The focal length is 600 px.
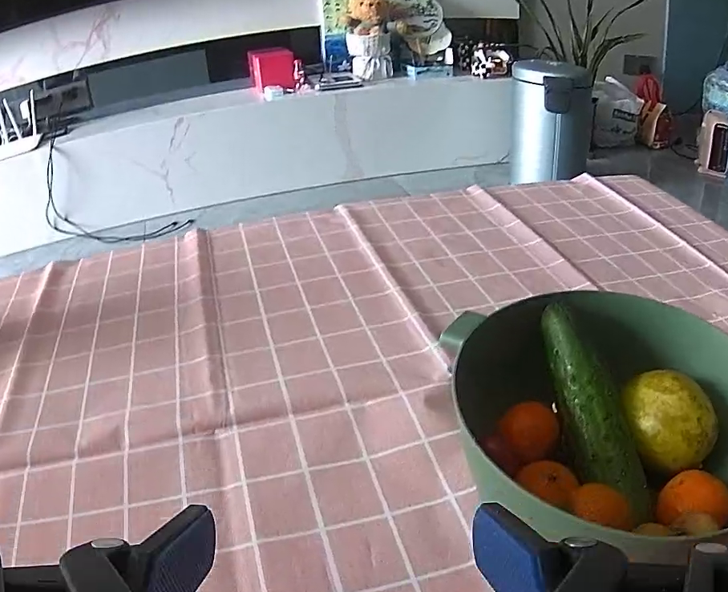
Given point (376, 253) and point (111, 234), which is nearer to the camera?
point (376, 253)

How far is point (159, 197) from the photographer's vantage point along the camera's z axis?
1.734 m

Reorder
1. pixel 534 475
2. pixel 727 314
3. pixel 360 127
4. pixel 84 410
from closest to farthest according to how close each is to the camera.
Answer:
1. pixel 534 475
2. pixel 84 410
3. pixel 727 314
4. pixel 360 127

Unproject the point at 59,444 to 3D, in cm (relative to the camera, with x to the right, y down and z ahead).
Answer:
(-21.7, 10.1, 37.7)

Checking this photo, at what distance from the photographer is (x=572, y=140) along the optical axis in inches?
65.54

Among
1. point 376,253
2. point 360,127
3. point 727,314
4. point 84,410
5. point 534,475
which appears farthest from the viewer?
point 360,127

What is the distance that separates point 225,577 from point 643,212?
2.022 ft

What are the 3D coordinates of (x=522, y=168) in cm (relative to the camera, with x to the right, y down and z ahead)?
(48.5, -39.9, 177.8)

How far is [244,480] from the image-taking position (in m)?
0.349

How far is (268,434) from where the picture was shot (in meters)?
0.383

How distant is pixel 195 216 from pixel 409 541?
1588 millimetres

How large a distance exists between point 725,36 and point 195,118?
7.845 ft

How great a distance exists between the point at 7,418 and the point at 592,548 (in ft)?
1.468

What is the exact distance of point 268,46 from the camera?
189.8 centimetres

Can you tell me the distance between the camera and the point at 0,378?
44.9 cm

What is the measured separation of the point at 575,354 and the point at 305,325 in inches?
9.20

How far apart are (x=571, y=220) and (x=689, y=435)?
0.398 meters

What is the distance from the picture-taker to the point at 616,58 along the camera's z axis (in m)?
2.231

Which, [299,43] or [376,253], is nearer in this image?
[376,253]

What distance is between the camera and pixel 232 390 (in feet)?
1.385

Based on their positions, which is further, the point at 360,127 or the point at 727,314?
the point at 360,127

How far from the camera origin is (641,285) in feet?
1.732

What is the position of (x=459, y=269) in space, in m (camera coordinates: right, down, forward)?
(0.089, -0.025, 0.562)
